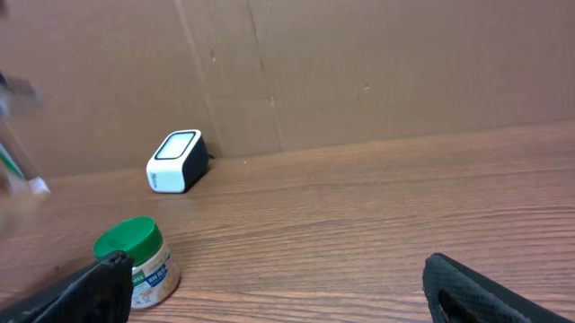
Can you work out the 3D position of the jar relative to the camera? Please use x right, y down, z forward and give the numbers in m.
(-0.162, 0.083, 0.313)
Estimate the camera-relative 3D coordinates of the white barcode scanner. Units: m. Axes: x right, y down, z forward.
(-0.205, 0.013, 0.551)
xyz of the label relative to the camera, in m, axes x right, y down, z forward.
(-0.141, 0.126, 0.320)
